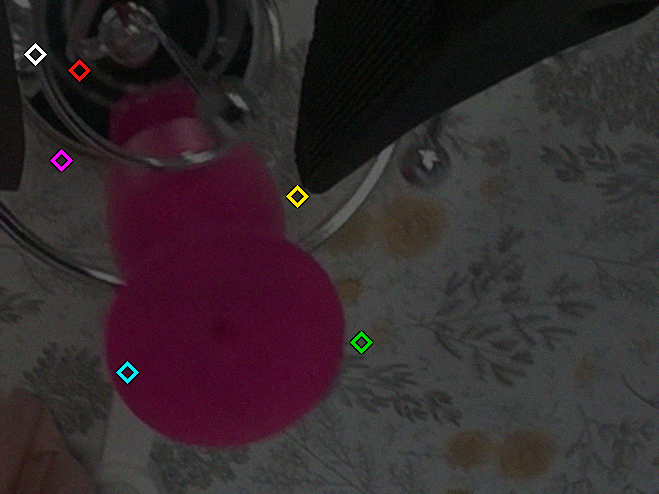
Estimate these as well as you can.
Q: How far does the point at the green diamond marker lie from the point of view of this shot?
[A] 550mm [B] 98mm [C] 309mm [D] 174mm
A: A
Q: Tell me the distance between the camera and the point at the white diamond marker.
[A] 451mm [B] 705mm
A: A
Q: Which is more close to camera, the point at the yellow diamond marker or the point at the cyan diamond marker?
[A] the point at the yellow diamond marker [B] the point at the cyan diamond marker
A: B
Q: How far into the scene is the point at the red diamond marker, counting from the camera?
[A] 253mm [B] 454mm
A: B
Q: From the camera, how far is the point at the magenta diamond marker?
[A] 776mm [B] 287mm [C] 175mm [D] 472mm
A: D
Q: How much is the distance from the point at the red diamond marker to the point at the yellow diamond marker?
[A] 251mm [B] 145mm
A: B
